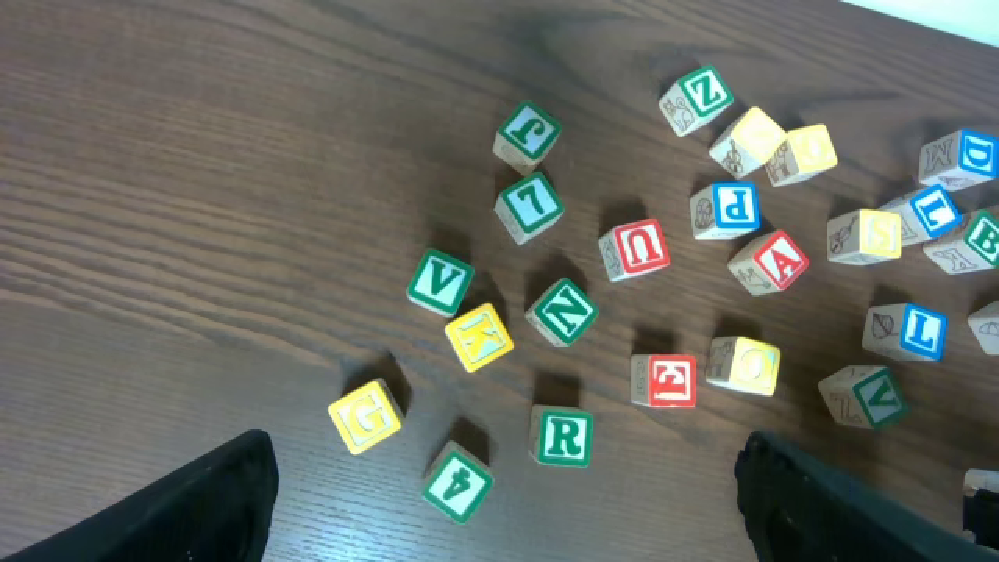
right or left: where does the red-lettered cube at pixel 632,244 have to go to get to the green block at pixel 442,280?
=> left
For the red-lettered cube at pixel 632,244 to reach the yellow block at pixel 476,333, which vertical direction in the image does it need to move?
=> down
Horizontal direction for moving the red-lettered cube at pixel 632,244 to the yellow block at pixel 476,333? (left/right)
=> left
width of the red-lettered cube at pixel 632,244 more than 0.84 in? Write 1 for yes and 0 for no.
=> 1
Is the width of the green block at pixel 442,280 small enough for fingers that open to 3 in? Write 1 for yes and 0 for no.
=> 1
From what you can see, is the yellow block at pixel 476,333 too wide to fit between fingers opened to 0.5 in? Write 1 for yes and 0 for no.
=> 1
